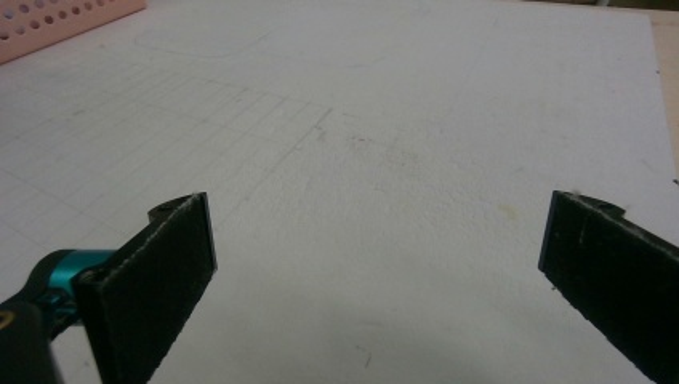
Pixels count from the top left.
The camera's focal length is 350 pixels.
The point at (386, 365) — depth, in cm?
approximately 12.3 cm

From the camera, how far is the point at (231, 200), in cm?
approximately 18.7 cm

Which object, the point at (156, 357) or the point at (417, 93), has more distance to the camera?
the point at (417, 93)

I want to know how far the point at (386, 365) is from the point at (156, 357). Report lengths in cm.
approximately 8.3 cm

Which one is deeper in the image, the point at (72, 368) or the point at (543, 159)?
the point at (543, 159)

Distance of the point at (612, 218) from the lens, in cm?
approximately 7.1 cm

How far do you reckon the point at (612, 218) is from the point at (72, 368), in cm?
approximately 17.6 cm

